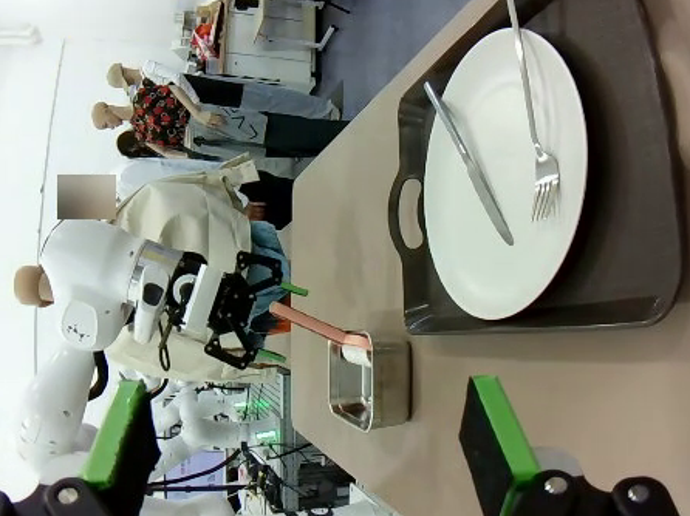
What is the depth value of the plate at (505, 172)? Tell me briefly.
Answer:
Maybe 0.5m.
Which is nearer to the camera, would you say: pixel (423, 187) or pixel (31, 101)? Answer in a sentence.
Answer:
Pixel (423, 187) is closer to the camera.
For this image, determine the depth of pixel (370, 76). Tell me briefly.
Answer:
Approximately 3.2m.
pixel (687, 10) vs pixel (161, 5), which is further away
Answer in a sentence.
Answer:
The farther one is pixel (161, 5).
